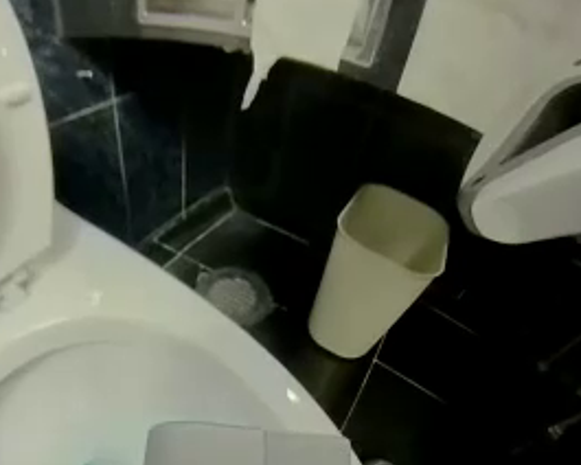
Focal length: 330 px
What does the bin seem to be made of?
Plastic
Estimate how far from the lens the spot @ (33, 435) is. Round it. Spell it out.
twenty-five centimetres
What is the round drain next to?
The round drain is on the floor between the toilet and the bin.
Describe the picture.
A restroom with a white toilet on the left, a pale bin and a round drain on a dark tiled floor, and white paper hanging above.
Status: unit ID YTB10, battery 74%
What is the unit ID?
YTB10
